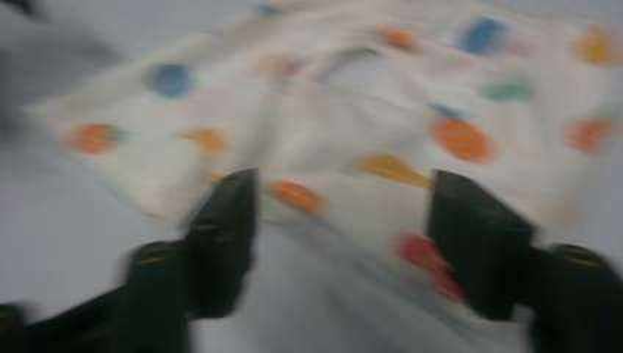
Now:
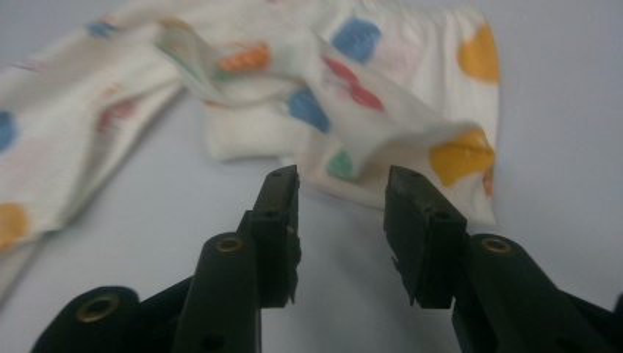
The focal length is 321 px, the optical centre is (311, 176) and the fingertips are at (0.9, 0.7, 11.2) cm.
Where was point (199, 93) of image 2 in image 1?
[366, 62]
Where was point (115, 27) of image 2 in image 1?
[277, 11]
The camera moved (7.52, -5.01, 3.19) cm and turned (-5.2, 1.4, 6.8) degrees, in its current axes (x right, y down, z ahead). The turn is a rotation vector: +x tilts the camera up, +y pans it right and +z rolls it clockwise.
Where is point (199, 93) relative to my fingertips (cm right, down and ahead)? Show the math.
In image 1: (366, 62)
Lens distortion: small
Without the rotation = (366, 62) rotated by (5.2, -1.4, -6.8) degrees = (344, 23)
Parallax in x = 344 − 199 = 145 px
Pixels from centre = 344 − 311 = 33 px
Depth = (focal length × move right − pixels from centre × move ahead) ÷ parallax = (321 × 7.52 − 33 × 3.19) ÷ 145 = (2413.92 − 105.27) ÷ 145 = 2308.65 ÷ 145 = 15.9 cm
Right of the camera = (x − centre x) × depth ÷ focal length = (199 − 311) × 15.9 ÷ 321 = -5.5 cm
Down from the camera = (y − centre y) × depth ÷ focal length = (93 − 176) × 15.9 ÷ 321 = -4.1 cm
Offset = (right, down, depth) − fingertips = (-5.5, -4.1, 15.9) − (0.9, 0.7, 11.2) = (-6.4, -4.8, 4.7) cm
Would the fingertips close on that exact spot? no
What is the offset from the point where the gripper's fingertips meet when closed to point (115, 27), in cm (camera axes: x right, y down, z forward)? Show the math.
In image 1: (277, 11)
Lens distortion: small
Without the rotation = (277, 11) rotated by (5.2, -1.4, -6.8) degrees = (245, -22)
Parallax in x = 245 − 115 = 130 px
Pixels from centre = 245 − 311 = -66 px
Depth = (focal length × move right − pixels from centre × move ahead) ÷ parallax = (321 × 7.52 − (-66) × 3.19) ÷ 130 = (2413.92 − (-210.54)) ÷ 130 = 2624.46 ÷ 130 = 20.2 cm
Right of the camera ≈ -12.5 cm
Down from the camera ≈ -9.5 cm
Offset = (right, down, depth) − fingertips = (-12.5, -9.5, 20.2) − (0.9, 0.7, 11.2) = (-13.4, -10.2, 9.0) cm
Would the fingertips close on that exact spot? no
